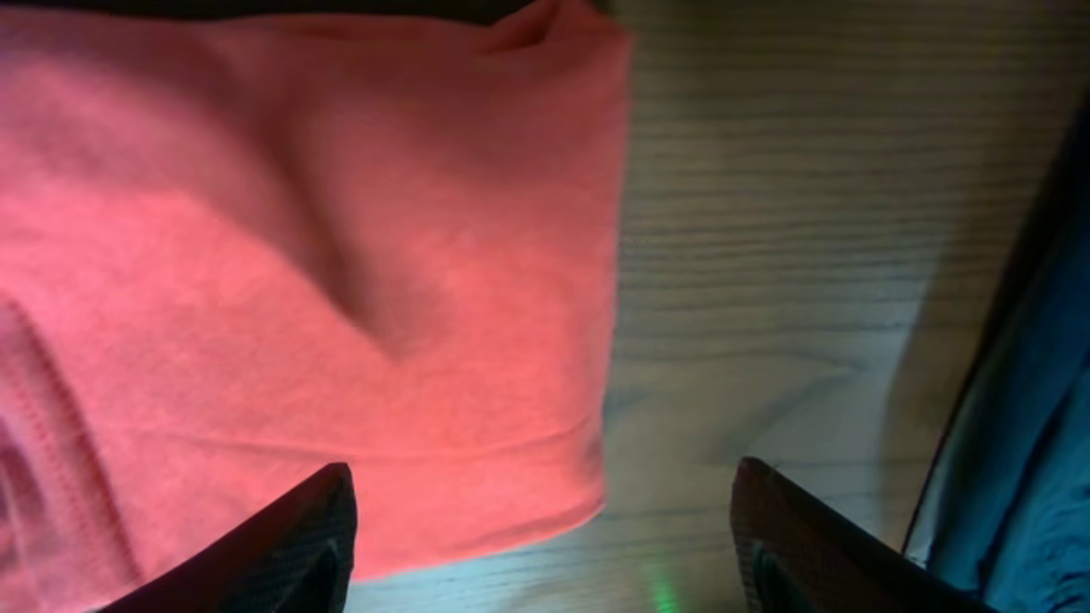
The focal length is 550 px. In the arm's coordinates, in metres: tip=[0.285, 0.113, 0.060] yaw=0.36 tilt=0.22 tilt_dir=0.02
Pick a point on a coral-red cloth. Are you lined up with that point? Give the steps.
Coral-red cloth: pixel (309, 189)
Going straight down, the gripper lands at: (503, 368)
Offset right in the picture ≈ -0.036 m
Offset up in the picture ≈ 0.044 m
Picture right, in the arm's axes = (cos(yaw), sin(yaw)) = (cos(0.36), sin(0.36)) = (0.936, 0.352)
Picture up, in the arm's axes = (-sin(yaw), cos(yaw)) = (-0.352, 0.936)
Move = offset right * picture right + offset up * picture up = -0.036 * (0.936, 0.352) + 0.044 * (-0.352, 0.936) = (-0.049, 0.029) m
New position = tip + move = (0.285, 0.113) + (-0.049, 0.029) = (0.236, 0.142) m
Distance to move = sqrt((-0.049)^2 + 0.029^2) = 0.057 m
Lined up (within 0.02 m)? 0.057 >= 0.02, so no
